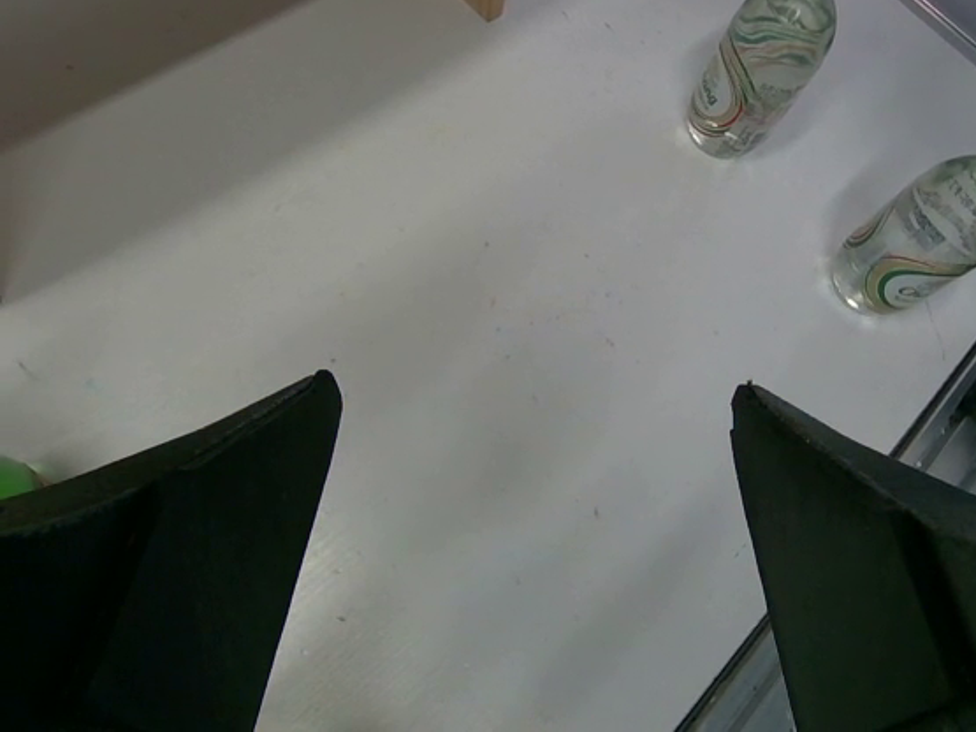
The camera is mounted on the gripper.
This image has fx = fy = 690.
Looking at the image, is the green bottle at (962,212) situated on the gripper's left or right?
right
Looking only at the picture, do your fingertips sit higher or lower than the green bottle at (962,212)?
lower
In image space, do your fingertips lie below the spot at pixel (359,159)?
yes
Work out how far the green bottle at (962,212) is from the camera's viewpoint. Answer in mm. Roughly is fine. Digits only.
387
